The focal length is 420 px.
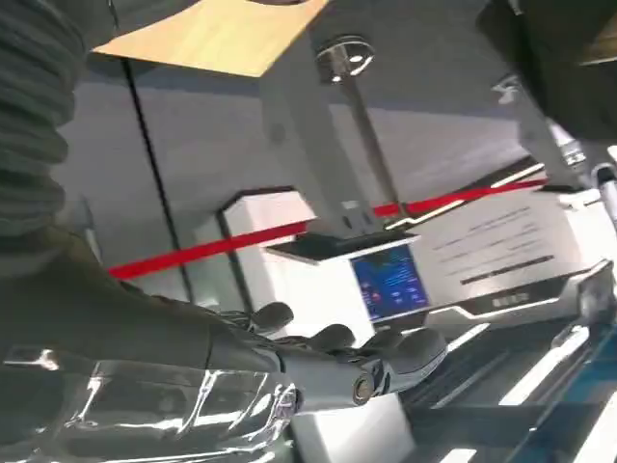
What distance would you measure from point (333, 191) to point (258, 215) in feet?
6.799

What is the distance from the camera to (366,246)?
1.378m

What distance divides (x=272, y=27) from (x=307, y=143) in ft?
2.837

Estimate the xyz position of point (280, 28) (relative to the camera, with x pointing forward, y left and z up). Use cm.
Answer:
(61.0, 4.0, 29.5)

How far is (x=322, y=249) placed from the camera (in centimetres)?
133.9

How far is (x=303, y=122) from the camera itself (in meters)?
1.490

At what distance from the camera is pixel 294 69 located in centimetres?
154.6

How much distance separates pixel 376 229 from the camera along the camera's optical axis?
144.8cm

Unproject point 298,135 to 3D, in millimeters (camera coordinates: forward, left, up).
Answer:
(1460, 32, 334)

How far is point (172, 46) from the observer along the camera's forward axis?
1.920 ft

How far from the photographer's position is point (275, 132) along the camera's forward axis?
1571 millimetres

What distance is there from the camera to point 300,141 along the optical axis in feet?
4.778

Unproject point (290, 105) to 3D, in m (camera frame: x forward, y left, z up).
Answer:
(1.490, 0.060, 0.446)

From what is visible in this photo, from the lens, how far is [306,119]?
4.922ft
